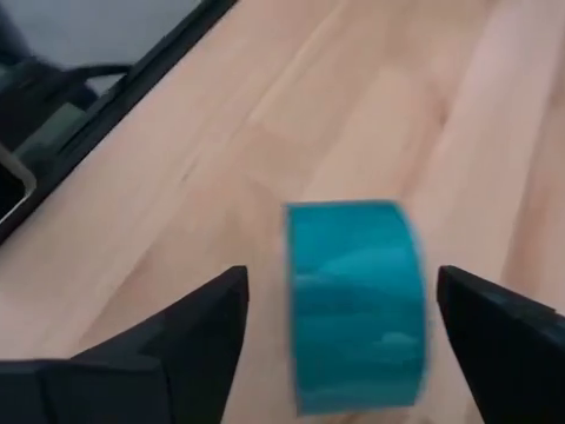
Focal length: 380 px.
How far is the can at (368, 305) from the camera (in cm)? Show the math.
True span: about 3.2 cm
Endpoints: (290, 308), (425, 304)
Apparent span = sqrt((425 - 290)^2 + (308 - 304)^2) = 135 px
Depth = focal length * true span / apparent span = 380 * 3.2 / 135 = 9.0 cm
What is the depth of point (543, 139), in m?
0.192
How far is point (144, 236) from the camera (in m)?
0.161
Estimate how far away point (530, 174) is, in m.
0.182
